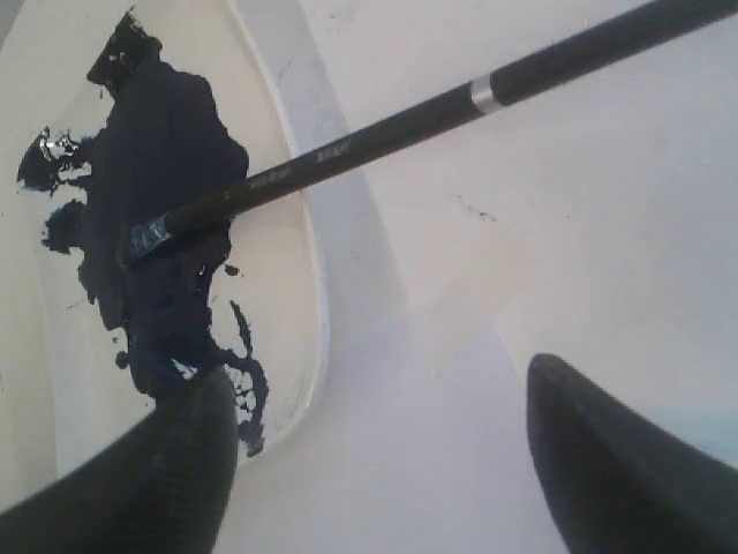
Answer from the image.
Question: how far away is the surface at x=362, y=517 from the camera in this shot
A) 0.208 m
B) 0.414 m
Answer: A

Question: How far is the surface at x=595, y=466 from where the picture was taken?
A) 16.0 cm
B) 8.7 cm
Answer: B

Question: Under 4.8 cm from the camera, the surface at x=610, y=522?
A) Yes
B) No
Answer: B

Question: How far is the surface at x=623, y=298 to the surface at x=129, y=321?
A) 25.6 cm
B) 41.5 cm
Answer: A

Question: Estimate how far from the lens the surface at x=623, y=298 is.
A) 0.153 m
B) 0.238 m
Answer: A

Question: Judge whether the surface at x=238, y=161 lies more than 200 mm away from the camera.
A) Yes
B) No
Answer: A

